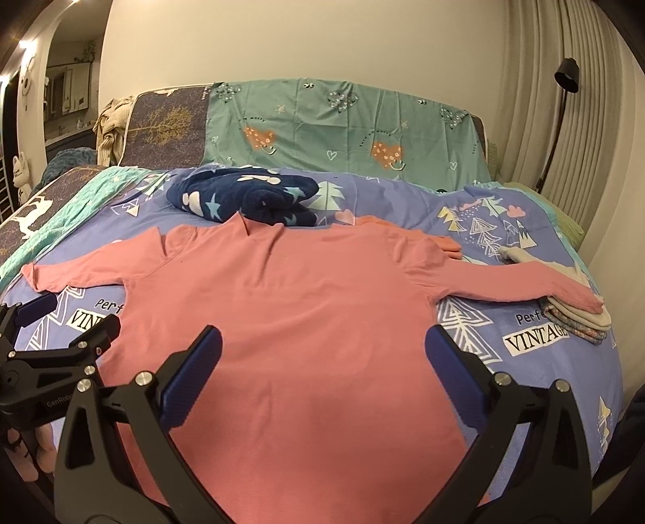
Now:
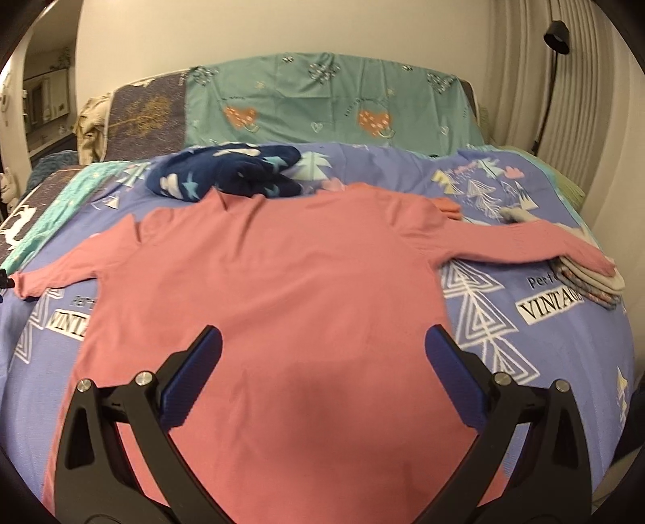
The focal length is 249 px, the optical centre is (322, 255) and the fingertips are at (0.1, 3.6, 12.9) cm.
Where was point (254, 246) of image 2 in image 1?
[275, 272]
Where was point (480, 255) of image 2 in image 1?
[474, 294]
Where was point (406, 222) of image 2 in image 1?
[410, 260]
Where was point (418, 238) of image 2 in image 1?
[420, 275]
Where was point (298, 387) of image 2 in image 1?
[309, 403]
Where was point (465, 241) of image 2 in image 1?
[461, 280]
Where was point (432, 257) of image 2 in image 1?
[431, 294]
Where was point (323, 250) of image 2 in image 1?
[336, 282]
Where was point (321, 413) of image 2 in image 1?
[327, 426]
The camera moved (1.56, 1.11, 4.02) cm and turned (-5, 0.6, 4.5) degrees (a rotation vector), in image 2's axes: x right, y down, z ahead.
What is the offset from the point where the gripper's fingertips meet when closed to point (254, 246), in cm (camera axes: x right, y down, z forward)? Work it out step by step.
Same point in image 1: (275, 272)
Lens distortion: small
With the camera's turn undone = (275, 272) rotated by (5, -0.6, -4.5) degrees = (273, 254)
Parallax in x = 273 − 254 = 19 px
Pixels from centre = 273 − 322 = -49 px
Depth = (focal length × move right − pixels from centre × move ahead) / parallax = (249 × 1.56 − (-49) × 4.02) / 19 = (388.44 − (-196.98)) / 19 = 585.42 / 19 = 30.8 cm
Right of the camera ≈ -8.7 cm
Down from the camera ≈ -1.2 cm
From the fingertips = (right, down, depth) − fingertips = (-8.7, -1.2, 30.8) − (0.1, 3.6, 12.9) = (-8.8, -4.8, 17.9) cm
Would closing now pinch that exact spot? no
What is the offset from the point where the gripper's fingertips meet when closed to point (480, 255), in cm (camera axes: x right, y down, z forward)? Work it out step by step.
Same point in image 1: (474, 294)
Lens distortion: too large to triangulate
Estimated depth ≈ 25.9 cm
Right of the camera ≈ 19.2 cm
Down from the camera ≈ 0.0 cm
From the fingertips = (right, down, depth) − fingertips = (19.2, 0.0, 25.9) − (0.1, 3.6, 12.9) = (19.1, -3.6, 13.0) cm
Would closing now pinch that exact spot? no
